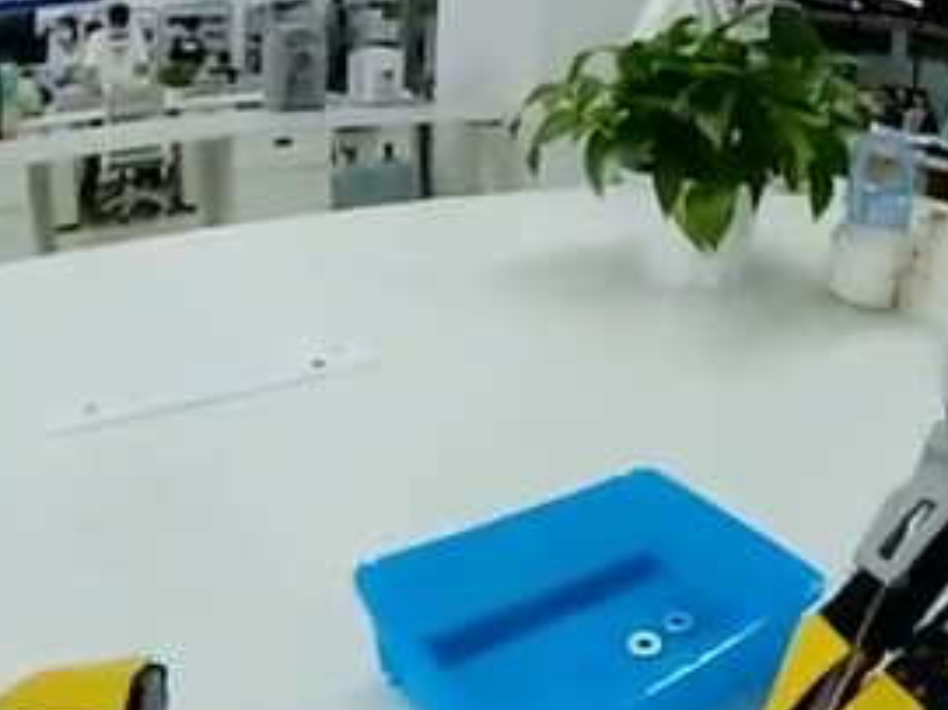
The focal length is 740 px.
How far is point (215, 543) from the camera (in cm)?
36.5
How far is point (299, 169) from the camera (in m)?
2.62
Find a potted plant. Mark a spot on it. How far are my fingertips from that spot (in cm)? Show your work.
Where the fingertips would meet: at (583, 663), depth ≈ 11.6 cm
Potted plant: at (736, 110), depth ≈ 71.2 cm
Ahead = object depth - fingertip depth = 71.2 - 11.6 = 59.6 cm
Right of the fingertips ≈ 17.3 cm
Down from the fingertips ≈ -27.0 cm
Straight-line distance = sqrt(ahead^2 + right^2 + down^2) = sqrt(59.6^2 + 17.3^2 + (-27.0)^2) = 67.7 cm
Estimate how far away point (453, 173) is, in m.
3.69
